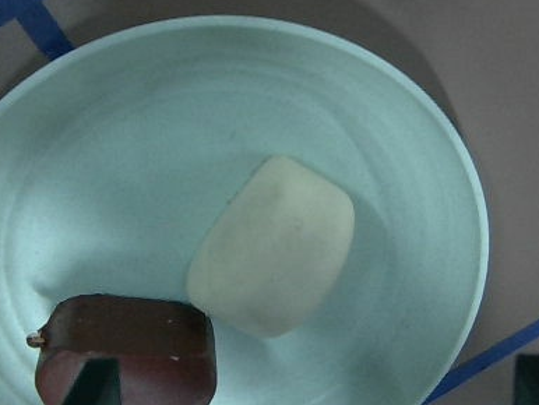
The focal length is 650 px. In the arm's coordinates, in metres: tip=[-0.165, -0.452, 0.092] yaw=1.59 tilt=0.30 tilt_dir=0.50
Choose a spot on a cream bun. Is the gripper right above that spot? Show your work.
Cream bun: pixel (272, 247)
Spot straight below the gripper: (265, 222)
Error right in the image ≈ 0.002 m
Error up in the image ≈ -0.008 m
Image right, in the arm's axes = (cos(yaw), sin(yaw)) = (cos(1.59), sin(1.59)) = (-0.019, 1.000)
Image up, in the arm's axes = (-sin(yaw), cos(yaw)) = (-1.000, -0.019)
Move = error right × image right + error up × image up = 0.002 × (-0.019, 1.000) + (-0.008) × (-1.000, -0.019) = (0.008, 0.002) m
Goal = tip + move = (-0.165, -0.452) + (0.008, 0.002) = (-0.157, -0.450) m
Distance to move = √(0.008² + 0.002²) = 0.008 m
Lined up (within 0.02 m)? 0.008 < 0.02, so yes
